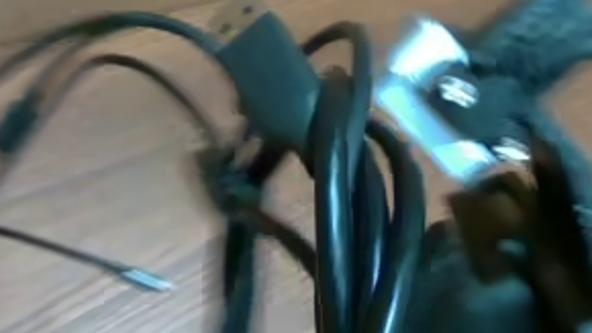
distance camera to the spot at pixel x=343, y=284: 10 centimetres
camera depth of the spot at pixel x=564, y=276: 16 centimetres
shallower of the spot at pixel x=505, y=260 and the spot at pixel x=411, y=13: the spot at pixel x=505, y=260
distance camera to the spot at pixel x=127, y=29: 72 centimetres
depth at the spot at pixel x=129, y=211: 61 centimetres
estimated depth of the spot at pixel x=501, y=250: 18 centimetres
